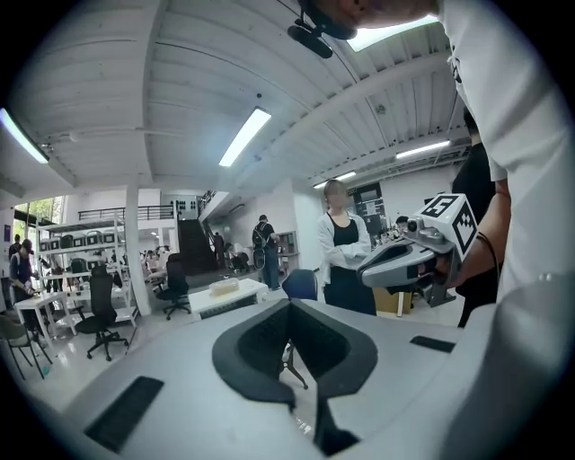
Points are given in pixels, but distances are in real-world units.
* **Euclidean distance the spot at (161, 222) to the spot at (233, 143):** 7.55 metres.
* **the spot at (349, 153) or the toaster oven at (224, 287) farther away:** The spot at (349, 153).
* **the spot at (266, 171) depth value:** 3.32 metres.
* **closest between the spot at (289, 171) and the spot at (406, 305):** The spot at (406, 305).
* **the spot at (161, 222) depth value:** 5.83 metres.
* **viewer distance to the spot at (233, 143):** 1.53 metres.
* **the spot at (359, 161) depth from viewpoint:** 3.01 metres.
